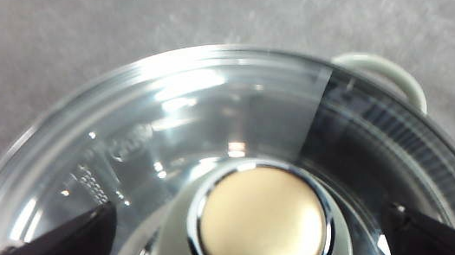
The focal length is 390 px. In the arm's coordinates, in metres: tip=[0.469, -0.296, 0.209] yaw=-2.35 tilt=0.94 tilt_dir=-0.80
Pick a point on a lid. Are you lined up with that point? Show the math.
Lid: pixel (226, 211)
Spot straight below the gripper: (248, 212)
Error right in the image ≈ -0.007 m
Error up in the image ≈ -0.001 m
Image right, in the arm's axes = (cos(yaw), sin(yaw)) = (cos(-2.35), sin(-2.35)) = (-0.703, -0.711)
Image up, in the arm's axes = (-sin(yaw), cos(yaw)) = (0.711, -0.703)
Move = error right · image right + error up · image up = -0.007 · (-0.703, -0.711) + (-0.001) · (0.711, -0.703) = (0.004, 0.006) m
Goal = tip + move = (0.469, -0.296) + (0.004, 0.006) = (0.473, -0.290) m
Length of the move = √(0.004² + 0.006²) = 0.007 m
Lined up (within 0.02 m)? 0.007 < 0.02, so yes
